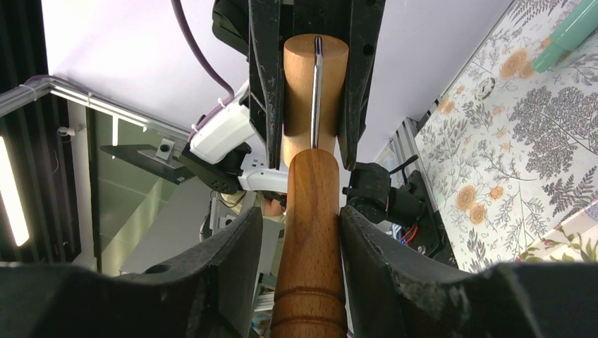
Measured sideways from the fingers, the position of the wooden roller near (x=308, y=313) is 0.003m right.
